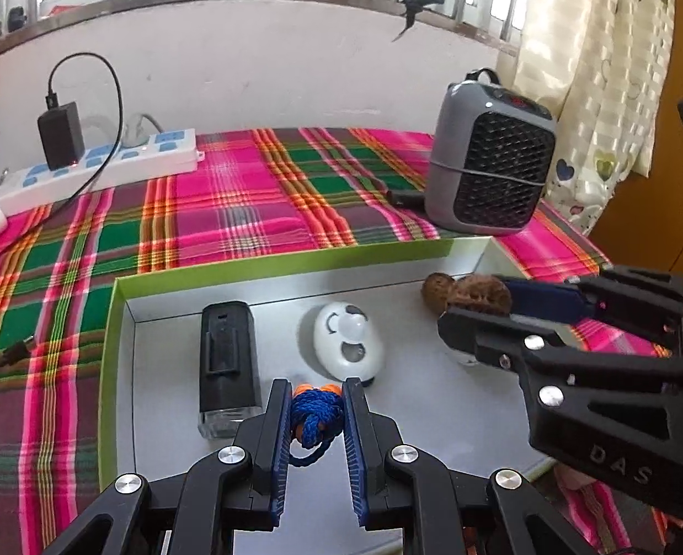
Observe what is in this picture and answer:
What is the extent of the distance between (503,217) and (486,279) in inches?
6.25

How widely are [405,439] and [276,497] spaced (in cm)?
9.4

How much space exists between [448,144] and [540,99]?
51.3 centimetres

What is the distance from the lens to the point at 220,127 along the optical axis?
0.45 m

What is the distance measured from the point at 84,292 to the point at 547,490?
0.30 metres

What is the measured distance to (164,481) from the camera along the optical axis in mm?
62

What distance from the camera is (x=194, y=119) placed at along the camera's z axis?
426 millimetres

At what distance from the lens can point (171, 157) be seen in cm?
28.9

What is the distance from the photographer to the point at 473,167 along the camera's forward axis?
0.784 ft

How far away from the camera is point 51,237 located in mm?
211

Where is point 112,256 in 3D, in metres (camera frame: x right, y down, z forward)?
(-0.162, -0.018, 0.203)

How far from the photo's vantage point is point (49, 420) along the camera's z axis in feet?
0.37

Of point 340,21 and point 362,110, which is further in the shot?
point 362,110

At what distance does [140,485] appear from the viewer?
5.6cm

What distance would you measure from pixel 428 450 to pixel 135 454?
13.4 cm

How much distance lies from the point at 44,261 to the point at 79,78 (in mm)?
317

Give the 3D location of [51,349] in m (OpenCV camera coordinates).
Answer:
(-0.167, 0.038, 0.140)

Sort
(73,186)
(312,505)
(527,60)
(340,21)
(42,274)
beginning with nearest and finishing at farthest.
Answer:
1. (312,505)
2. (42,274)
3. (73,186)
4. (340,21)
5. (527,60)

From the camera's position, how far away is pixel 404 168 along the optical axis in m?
0.38

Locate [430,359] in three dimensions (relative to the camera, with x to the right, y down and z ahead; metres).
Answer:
(0.050, 0.045, 0.181)

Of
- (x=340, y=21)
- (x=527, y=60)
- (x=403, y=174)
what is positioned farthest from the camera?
(x=527, y=60)

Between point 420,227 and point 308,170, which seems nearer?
point 420,227
